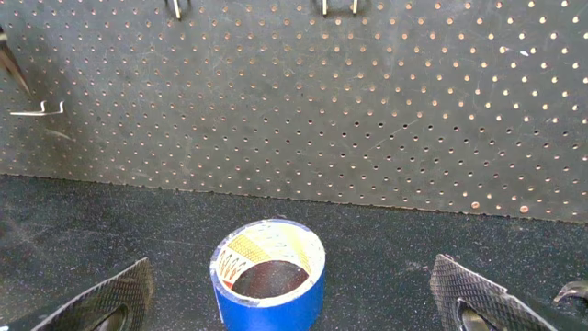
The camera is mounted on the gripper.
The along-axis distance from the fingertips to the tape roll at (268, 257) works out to 13.8 cm.
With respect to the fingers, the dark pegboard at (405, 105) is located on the right.
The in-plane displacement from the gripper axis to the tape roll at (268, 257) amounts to 2.5 cm left and 13.6 cm down.
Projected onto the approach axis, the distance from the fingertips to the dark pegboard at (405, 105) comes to 23.5 cm.
